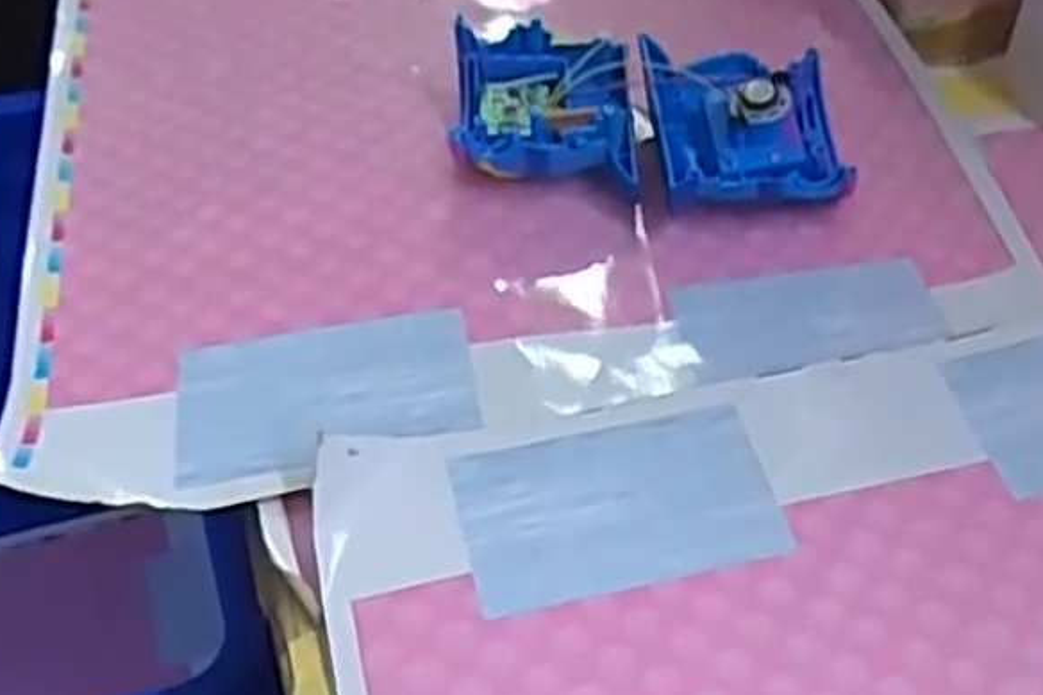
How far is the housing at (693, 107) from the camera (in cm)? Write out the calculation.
Opposite edges: (449, 130), (855, 171)
Actual size ≈ 18.1 cm
Size in pixels = √((855 - 449)² + (171 - 130)²) = 408 px
Focal length ≈ 1230 px
Distance from the camera = focal length × actual size / size in pixels = 1230 × 18.1 / 408 = 54.6 cm
